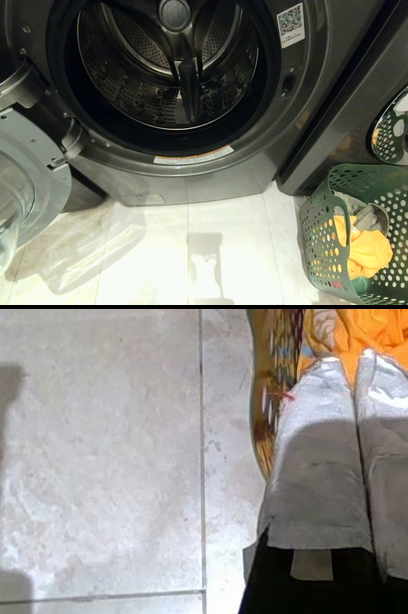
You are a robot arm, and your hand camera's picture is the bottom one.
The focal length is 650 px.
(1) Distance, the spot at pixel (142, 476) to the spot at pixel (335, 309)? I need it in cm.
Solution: 27.6
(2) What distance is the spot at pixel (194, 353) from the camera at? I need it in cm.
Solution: 71.3
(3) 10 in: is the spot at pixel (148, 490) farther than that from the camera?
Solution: yes
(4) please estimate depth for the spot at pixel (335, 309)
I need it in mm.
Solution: 520
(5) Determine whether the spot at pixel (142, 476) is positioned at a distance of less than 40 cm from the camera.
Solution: no
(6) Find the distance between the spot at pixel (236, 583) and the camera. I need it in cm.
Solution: 65.1
